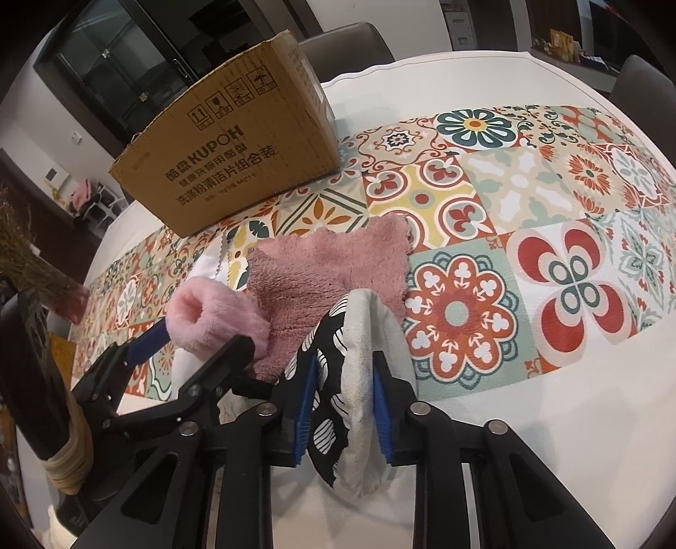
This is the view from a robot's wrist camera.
For this image, determine the depth of the spot at (173, 323). Use inches.
~6.2in

how about the spot at (400, 333), is it farther than 2.7in from the camera
Yes

Tell me the distance from the camera to the spot at (328, 367). Use inches.
~4.1in

Find the depth of the spot at (543, 332). Use inches.
~4.6in

Judging from the image, how far is the spot at (328, 367) from the spot at (543, 332)? Use inches.
~5.0in

Can you estimate how far the spot at (211, 396) is from the spot at (262, 232)? Use inches.
~7.1in

Order the spot at (409, 397) and the spot at (262, 232) by distance to the camera: which is closest?
The spot at (409, 397)

